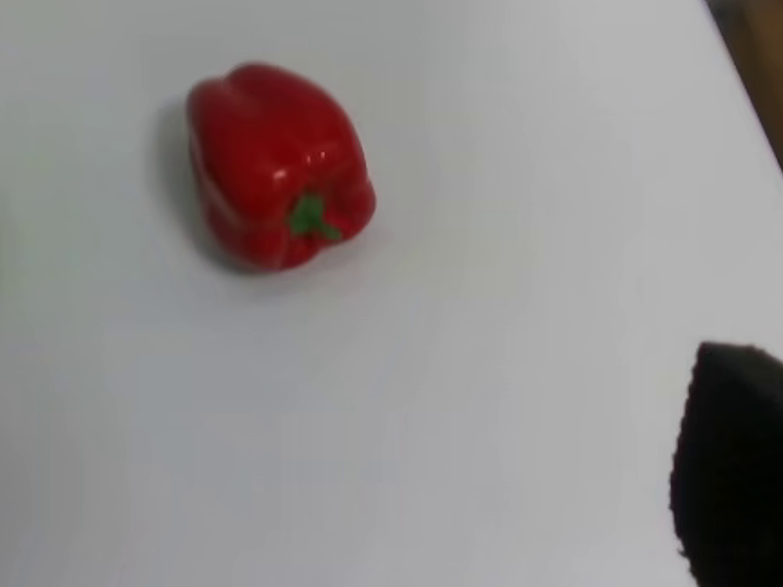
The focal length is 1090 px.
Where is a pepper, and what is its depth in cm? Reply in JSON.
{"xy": [280, 167], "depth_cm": 43.3}
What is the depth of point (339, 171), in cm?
44.3
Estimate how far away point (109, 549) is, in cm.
42.7
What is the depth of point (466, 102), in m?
0.508
